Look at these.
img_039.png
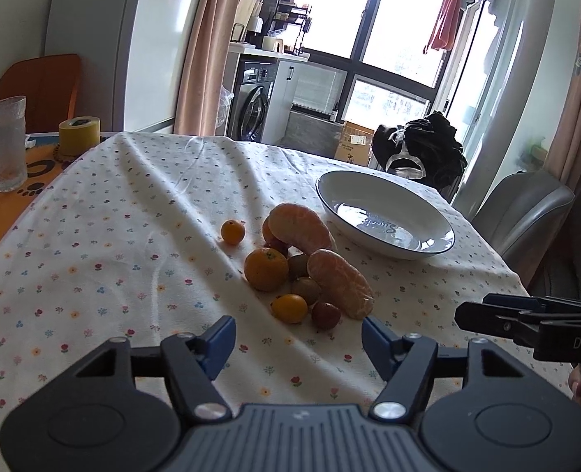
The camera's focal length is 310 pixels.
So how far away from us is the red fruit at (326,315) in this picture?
It's 24.0 cm away.
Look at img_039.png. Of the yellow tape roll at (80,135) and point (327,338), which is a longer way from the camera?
the yellow tape roll at (80,135)
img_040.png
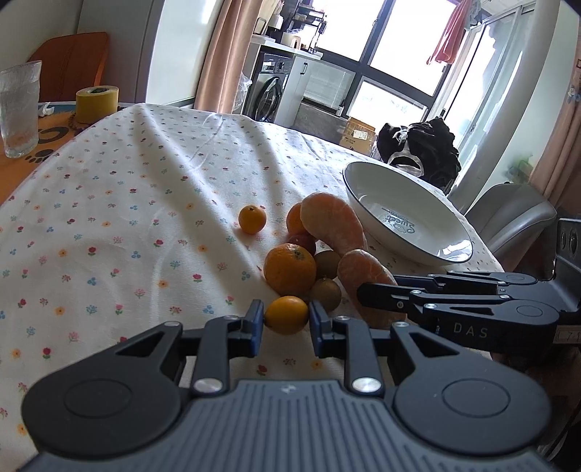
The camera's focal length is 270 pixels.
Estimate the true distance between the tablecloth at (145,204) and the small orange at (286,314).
About 17.6 cm.
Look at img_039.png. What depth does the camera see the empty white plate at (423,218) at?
Looks like 43.5 cm.
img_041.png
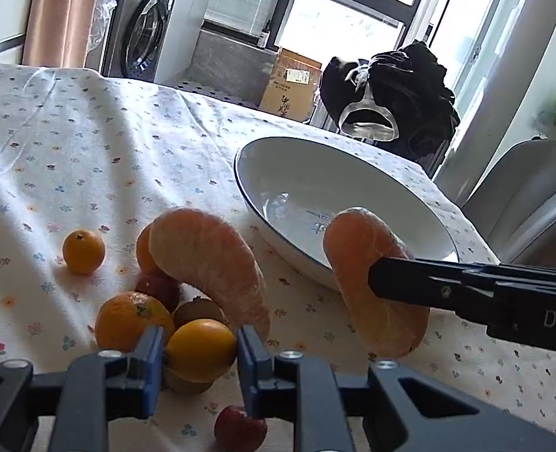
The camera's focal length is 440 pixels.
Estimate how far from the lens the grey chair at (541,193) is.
Estimated at 105.8 cm.
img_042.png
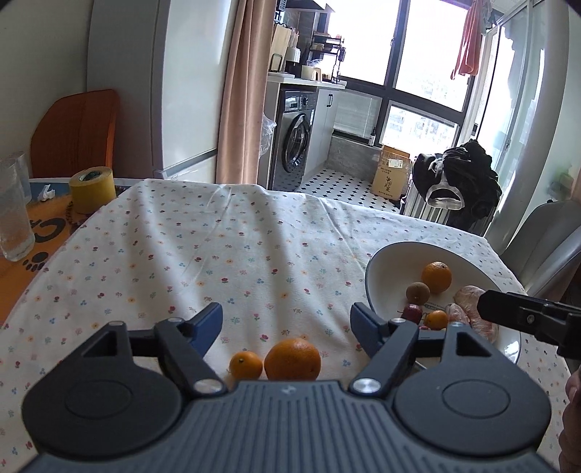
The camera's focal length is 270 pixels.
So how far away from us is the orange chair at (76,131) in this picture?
Its depth is about 71.3 cm.
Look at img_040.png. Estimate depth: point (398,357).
Its depth is about 7.8 cm.
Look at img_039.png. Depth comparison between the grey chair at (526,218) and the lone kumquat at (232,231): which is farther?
The grey chair.
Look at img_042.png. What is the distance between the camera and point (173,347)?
Its depth is about 7.5 cm.
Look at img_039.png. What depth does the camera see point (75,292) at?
I'd say 20.8 cm.
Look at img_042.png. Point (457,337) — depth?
It's 7.7 cm away.
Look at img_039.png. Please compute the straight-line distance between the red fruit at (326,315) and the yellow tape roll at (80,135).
The distance is about 47.3 cm.
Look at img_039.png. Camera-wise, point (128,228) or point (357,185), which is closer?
It looks like point (128,228) is nearer.
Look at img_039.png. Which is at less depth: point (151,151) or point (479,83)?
Should be point (151,151).
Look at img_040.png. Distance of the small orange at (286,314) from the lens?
Somewhere near 13.1 cm.
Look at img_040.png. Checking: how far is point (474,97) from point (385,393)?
It's about 196.8 cm.
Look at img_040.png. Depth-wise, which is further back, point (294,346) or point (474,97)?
Looks like point (474,97).
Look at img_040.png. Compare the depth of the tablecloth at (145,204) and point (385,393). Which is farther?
I'd go with the tablecloth at (145,204).
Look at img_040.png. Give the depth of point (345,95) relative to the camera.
247.6 cm, roughly.
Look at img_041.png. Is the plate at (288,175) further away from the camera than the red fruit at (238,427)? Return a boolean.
True
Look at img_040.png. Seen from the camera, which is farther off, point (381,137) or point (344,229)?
Probably point (381,137).
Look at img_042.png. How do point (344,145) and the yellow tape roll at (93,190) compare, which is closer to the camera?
The yellow tape roll at (93,190) is nearer.
